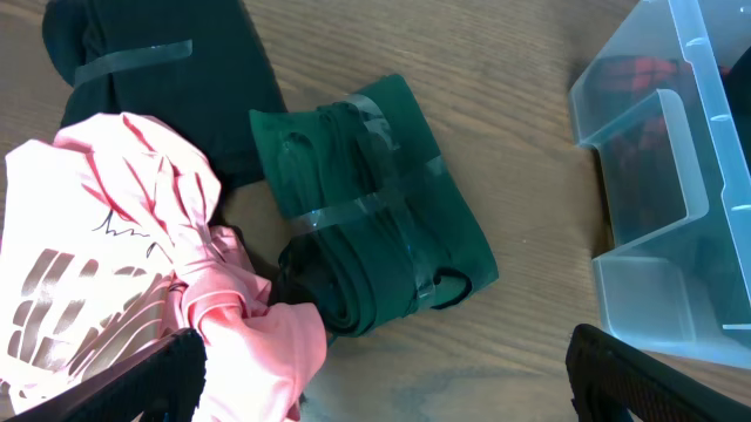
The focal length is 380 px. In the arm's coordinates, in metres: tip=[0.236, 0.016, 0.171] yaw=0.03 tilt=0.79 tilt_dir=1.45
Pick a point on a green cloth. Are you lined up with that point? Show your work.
Green cloth: at (356, 264)
Where the gripper would land, going straight down: (338, 341)
Gap right in the picture ≈ 0.008 m
Gap up in the picture ≈ 0.045 m
Picture right, in the arm's axes = (cos(yaw), sin(yaw)) = (cos(0.03), sin(0.03)) = (1.000, 0.030)
Picture up, in the arm's axes = (-sin(yaw), cos(yaw)) = (-0.030, 1.000)
Move = gap right × picture right + gap up × picture up = 0.008 × (1.000, 0.030) + 0.045 × (-0.030, 1.000) = (0.007, 0.045) m
Goal = tip + move = (0.236, 0.016) + (0.007, 0.045) = (0.243, 0.061) m
Length of the move = √(0.007² + 0.045²) = 0.046 m
Lined up (within 0.02 m)? 0.046 ≥ 0.02, so no
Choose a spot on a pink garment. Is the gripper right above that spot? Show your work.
Pink garment: at (121, 271)
Where the gripper would land, going straight down: (338, 341)
Gap right in the picture ≈ -0.129 m
Gap up in the picture ≈ 0.038 m
Picture right, in the arm's axes = (cos(yaw), sin(yaw)) = (cos(0.03), sin(0.03)) = (1.000, 0.030)
Picture up, in the arm's axes = (-sin(yaw), cos(yaw)) = (-0.030, 1.000)
Move = gap right × picture right + gap up × picture up = -0.129 × (1.000, 0.030) + 0.038 × (-0.030, 1.000) = (-0.130, 0.034) m
Goal = tip + move = (0.236, 0.016) + (-0.130, 0.034) = (0.106, 0.050) m
Length of the move = √((-0.130)² + 0.034²) = 0.134 m
Lined up (within 0.02 m)? 0.134 ≥ 0.02, so no
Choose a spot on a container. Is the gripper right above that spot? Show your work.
Container: at (665, 263)
Where the gripper would land, going straight down: (338, 341)
Gap right in the picture ≈ 0.200 m
Gap up in the picture ≈ 0.048 m
Picture right, in the arm's axes = (cos(yaw), sin(yaw)) = (cos(0.03), sin(0.03)) = (1.000, 0.030)
Picture up, in the arm's axes = (-sin(yaw), cos(yaw)) = (-0.030, 1.000)
Move = gap right × picture right + gap up × picture up = 0.200 × (1.000, 0.030) + 0.048 × (-0.030, 1.000) = (0.199, 0.054) m
Goal = tip + move = (0.236, 0.016) + (0.199, 0.054) = (0.435, 0.070) m
Length of the move = √(0.199² + 0.054²) = 0.206 m
Lined up (within 0.02 m)? 0.206 ≥ 0.02, so no
